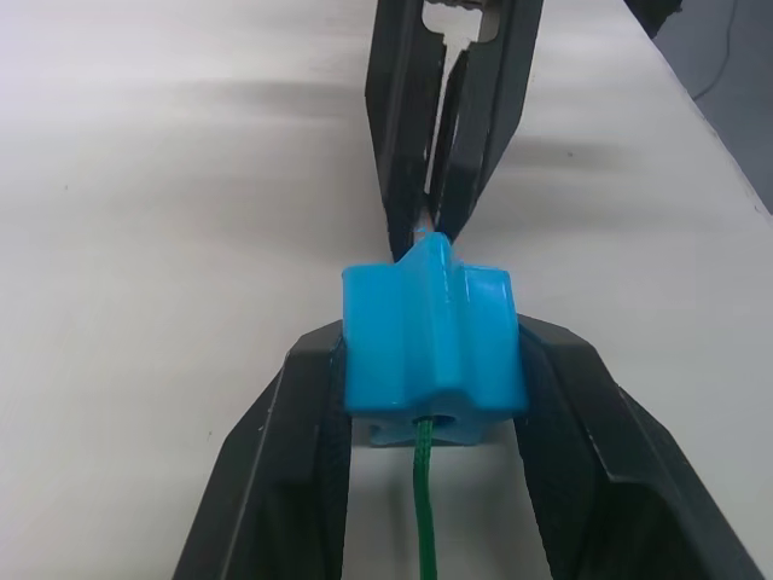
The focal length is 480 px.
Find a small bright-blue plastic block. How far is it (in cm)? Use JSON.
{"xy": [430, 323], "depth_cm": 7.8}
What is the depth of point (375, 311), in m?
0.086
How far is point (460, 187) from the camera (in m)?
0.103
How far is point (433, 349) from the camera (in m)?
0.075
